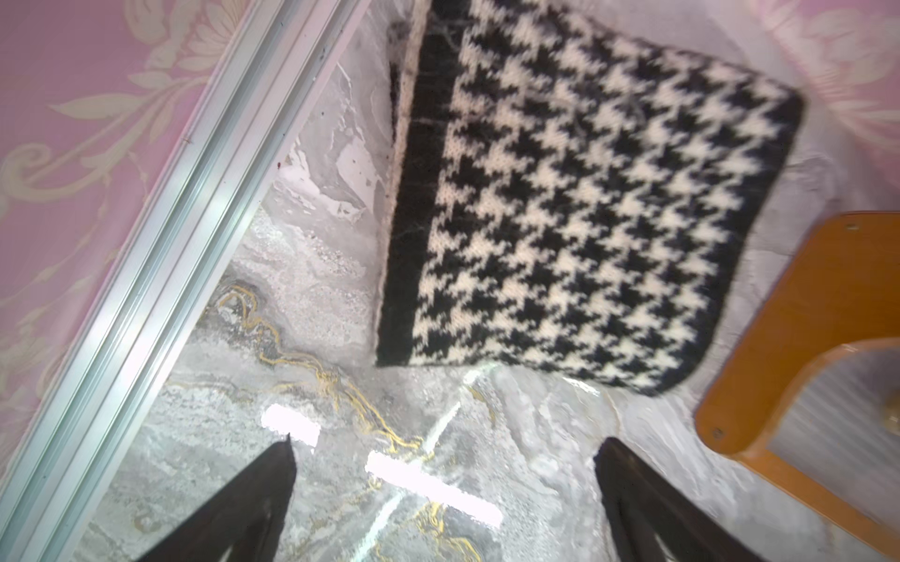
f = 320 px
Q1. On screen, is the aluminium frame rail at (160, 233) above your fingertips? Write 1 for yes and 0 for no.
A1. 1

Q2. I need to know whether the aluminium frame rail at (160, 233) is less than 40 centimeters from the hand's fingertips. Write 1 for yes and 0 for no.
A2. 1

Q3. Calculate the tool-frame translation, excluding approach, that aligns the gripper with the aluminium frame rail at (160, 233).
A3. left: 15.8 centimeters and up: 2.9 centimeters

